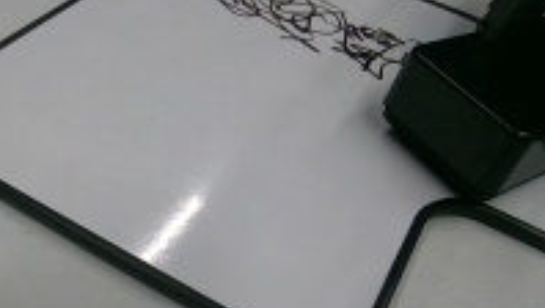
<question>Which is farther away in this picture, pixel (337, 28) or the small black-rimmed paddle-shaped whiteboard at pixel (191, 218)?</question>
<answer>pixel (337, 28)</answer>
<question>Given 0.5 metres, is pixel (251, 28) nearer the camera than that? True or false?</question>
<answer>true</answer>
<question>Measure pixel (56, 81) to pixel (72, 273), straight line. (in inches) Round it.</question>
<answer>3 inches</answer>
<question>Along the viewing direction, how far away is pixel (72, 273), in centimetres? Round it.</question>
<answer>16 centimetres</answer>
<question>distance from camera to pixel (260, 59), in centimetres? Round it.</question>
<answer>24 centimetres</answer>
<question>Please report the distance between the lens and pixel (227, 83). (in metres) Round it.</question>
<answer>0.22 metres</answer>
